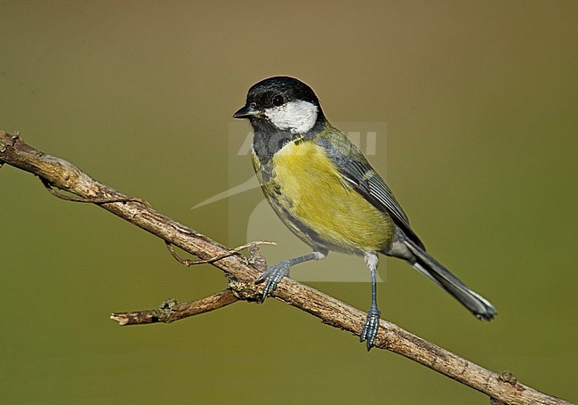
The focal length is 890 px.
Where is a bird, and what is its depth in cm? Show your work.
Location: (332, 193)
Endpoints: (249, 89), (481, 319)
Size in pixels = sqrt((481 - 249)**2 + (319 - 89)**2) = 327 px
Real size ~ 13.2 cm
Depth = focal length * real size / size in pixels = 890 * 13.2 / 327 = 35.9 cm
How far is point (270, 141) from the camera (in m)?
0.355
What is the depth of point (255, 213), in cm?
35.9
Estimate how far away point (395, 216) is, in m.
0.385
